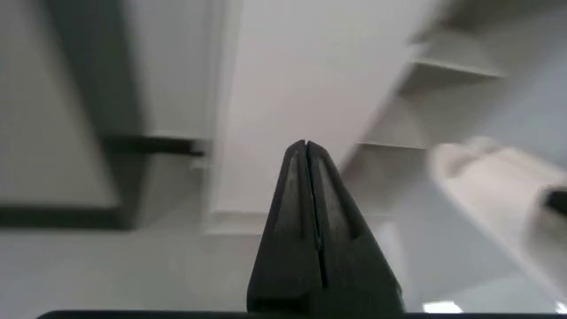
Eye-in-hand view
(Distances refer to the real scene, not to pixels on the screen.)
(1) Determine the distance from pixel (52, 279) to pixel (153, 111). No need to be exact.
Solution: Around 0.45 m.
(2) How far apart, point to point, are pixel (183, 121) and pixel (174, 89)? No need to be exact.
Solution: Around 0.10 m.
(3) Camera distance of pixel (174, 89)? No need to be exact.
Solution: Around 0.67 m.
